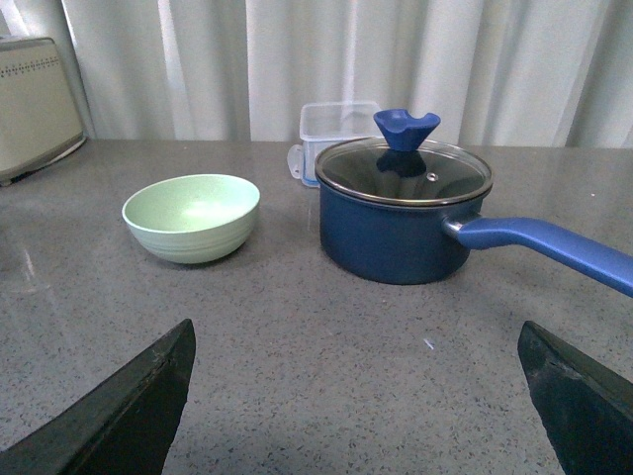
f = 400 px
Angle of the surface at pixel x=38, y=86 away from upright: 1°
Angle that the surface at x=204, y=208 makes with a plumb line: 35°
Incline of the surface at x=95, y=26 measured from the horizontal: 87°
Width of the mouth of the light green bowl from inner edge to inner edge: 12.6 cm
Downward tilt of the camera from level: 31°
